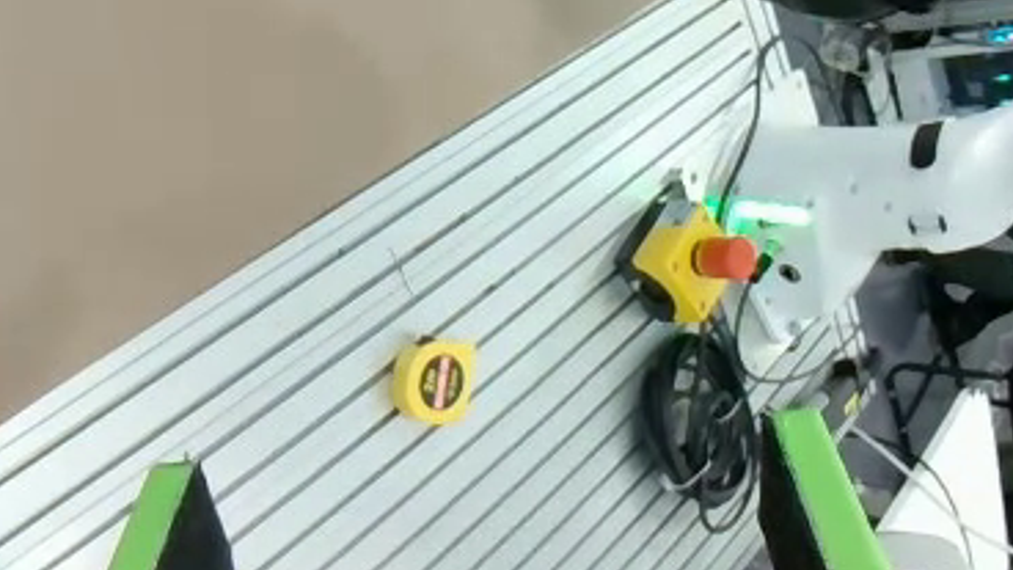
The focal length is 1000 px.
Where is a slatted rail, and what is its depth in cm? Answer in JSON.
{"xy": [414, 466], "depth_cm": 70.3}
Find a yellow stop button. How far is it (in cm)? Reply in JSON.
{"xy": [684, 257], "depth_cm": 80.7}
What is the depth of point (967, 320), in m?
2.900
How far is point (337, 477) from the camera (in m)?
0.659
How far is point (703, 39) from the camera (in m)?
0.919
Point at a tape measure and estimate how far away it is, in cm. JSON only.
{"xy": [430, 375], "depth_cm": 68.9}
